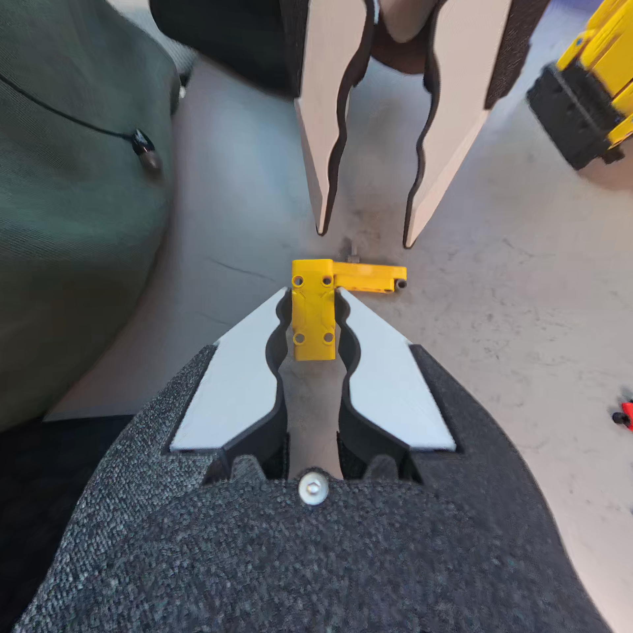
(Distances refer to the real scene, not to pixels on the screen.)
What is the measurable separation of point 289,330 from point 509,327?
143mm

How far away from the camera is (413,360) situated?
0.088 metres

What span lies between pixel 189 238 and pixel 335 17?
0.142 m

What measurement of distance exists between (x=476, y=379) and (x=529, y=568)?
141mm

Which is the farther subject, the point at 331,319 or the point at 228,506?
the point at 331,319

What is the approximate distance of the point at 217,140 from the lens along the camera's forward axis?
204 mm

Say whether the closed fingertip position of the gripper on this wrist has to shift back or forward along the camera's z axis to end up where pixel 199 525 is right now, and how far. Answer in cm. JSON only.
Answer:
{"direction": "back", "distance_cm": 10.6}

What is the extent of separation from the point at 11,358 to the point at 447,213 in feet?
0.904

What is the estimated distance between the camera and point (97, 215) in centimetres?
14.3

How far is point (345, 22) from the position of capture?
0.355 feet

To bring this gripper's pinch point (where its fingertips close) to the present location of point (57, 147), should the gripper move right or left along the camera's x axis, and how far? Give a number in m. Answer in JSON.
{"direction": "left", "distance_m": 0.129}

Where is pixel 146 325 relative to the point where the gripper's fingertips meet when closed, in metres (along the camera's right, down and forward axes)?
(-0.111, 0.020, 0.021)

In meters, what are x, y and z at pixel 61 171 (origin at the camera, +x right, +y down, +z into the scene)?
(-0.128, -0.072, 0.133)

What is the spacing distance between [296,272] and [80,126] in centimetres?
13.9

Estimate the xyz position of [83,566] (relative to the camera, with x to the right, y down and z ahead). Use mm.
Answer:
(-39, 42, 45)

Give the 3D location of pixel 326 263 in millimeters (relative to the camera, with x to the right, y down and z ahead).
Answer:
(6, -30, 149)

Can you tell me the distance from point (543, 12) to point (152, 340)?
237 millimetres

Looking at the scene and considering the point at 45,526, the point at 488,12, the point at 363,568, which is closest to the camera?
the point at 363,568

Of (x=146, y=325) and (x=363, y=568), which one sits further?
(x=146, y=325)

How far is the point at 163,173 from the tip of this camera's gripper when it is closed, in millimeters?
132

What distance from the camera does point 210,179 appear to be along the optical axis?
0.645 ft

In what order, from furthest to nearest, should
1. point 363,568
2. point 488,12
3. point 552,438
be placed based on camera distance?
point 552,438
point 488,12
point 363,568

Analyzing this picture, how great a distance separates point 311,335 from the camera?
14.7 centimetres

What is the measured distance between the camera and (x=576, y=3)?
0.231 metres

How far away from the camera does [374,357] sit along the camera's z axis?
3.50 inches

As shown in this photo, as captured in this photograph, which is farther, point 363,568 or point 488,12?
point 488,12

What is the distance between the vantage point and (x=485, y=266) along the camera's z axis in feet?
0.598
